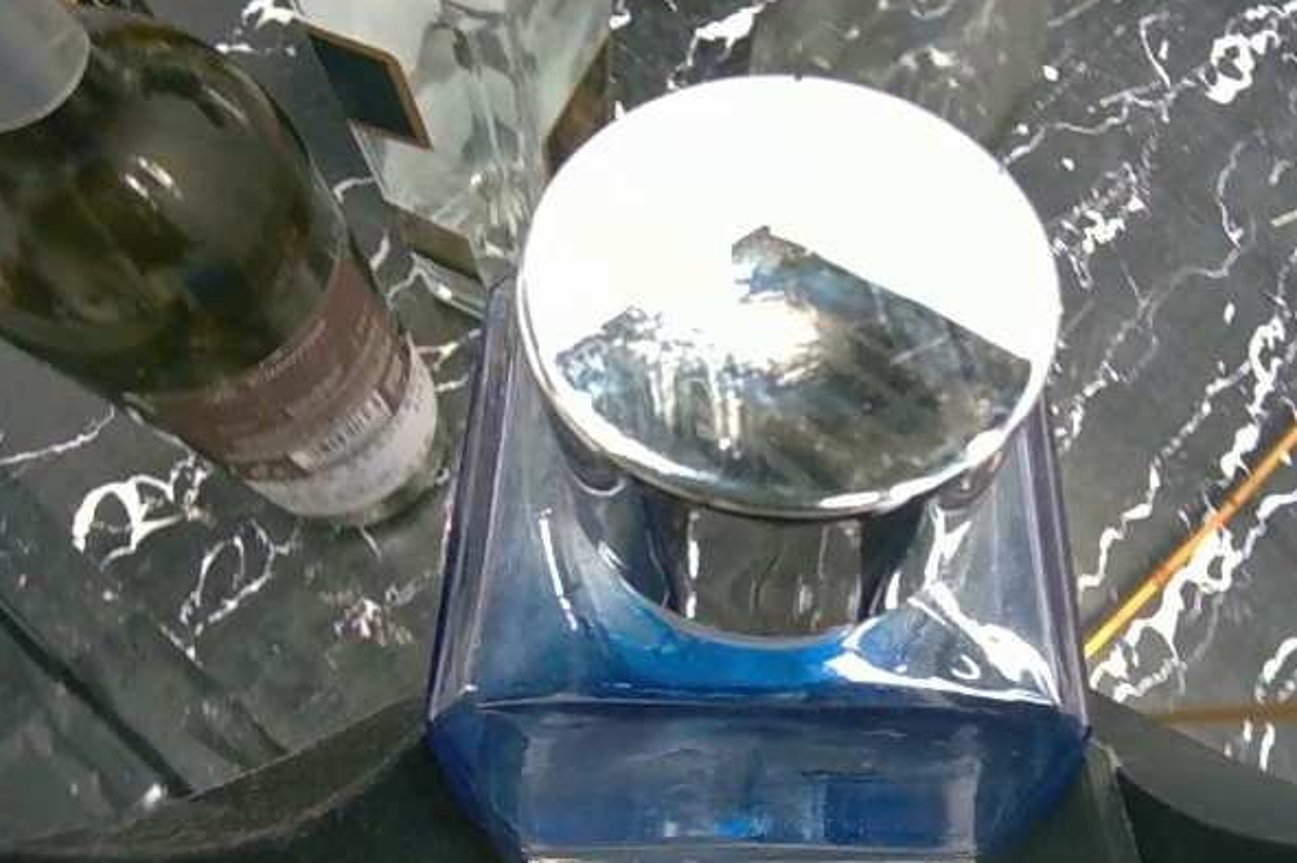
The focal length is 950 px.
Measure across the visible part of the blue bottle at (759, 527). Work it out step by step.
Real size ≈ 7.4 cm
Edges: (759, 77), (759, 861)
Apparent size = 861 - 77 = 784 px
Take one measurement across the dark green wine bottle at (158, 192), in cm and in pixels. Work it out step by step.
Real size ≈ 6.9 cm
Edges: (53, 365), (235, 68)
Apparent size = √((235 - 53)² + (365 - 68)²) = 348 px
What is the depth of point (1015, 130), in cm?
44.4
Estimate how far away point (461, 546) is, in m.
0.085
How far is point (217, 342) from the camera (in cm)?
19.5
